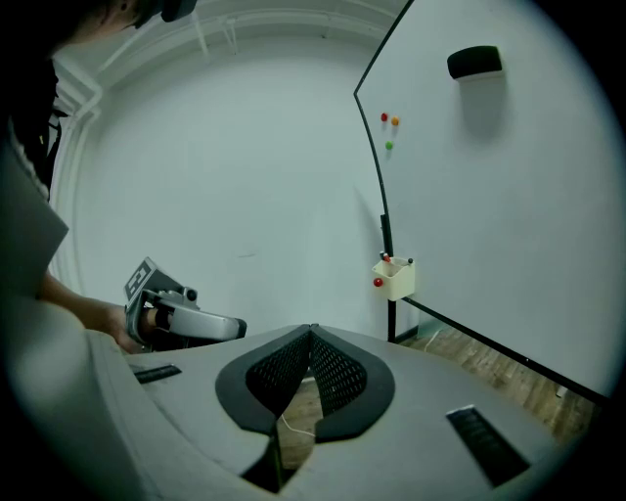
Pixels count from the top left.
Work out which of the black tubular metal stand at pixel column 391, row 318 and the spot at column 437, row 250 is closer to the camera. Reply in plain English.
The spot at column 437, row 250 is in front.
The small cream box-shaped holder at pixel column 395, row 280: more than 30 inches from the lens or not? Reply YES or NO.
NO
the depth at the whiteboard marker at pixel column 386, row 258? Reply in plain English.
Approximately 18.7 inches.
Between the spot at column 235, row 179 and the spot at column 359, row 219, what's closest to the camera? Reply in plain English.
That would be the spot at column 235, row 179.
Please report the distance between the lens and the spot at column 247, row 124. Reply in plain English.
Around 29.0 inches.
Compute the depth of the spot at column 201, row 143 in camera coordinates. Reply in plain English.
The camera is 26.9 inches from the spot at column 201, row 143.
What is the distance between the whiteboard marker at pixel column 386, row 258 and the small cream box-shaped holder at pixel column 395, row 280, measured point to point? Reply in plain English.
~4.1 inches
